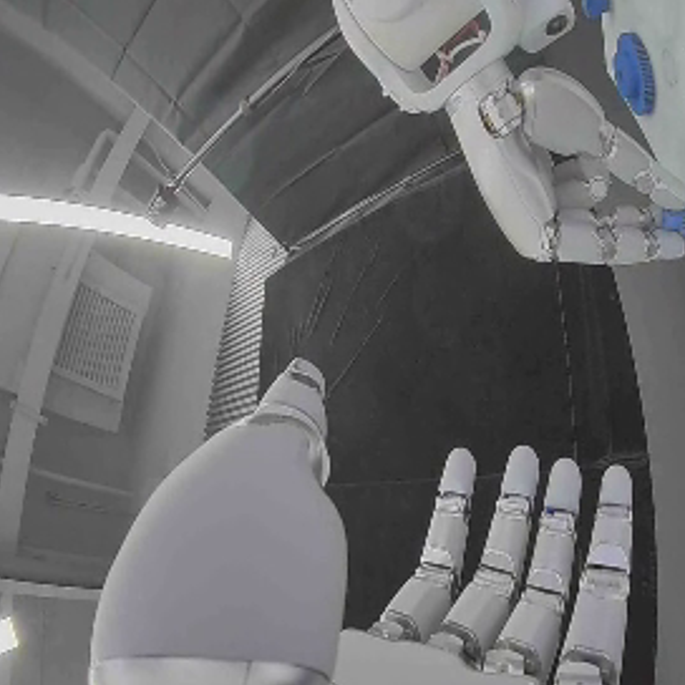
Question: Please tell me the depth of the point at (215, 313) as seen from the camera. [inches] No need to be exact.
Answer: roughly 87in

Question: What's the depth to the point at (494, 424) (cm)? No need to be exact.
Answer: roughly 77cm

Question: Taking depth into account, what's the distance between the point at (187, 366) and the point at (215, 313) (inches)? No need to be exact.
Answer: roughly 13in

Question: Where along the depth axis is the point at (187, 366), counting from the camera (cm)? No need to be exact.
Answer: roughly 216cm

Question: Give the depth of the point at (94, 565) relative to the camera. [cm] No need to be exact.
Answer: roughly 179cm

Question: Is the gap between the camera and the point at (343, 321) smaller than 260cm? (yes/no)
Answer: yes

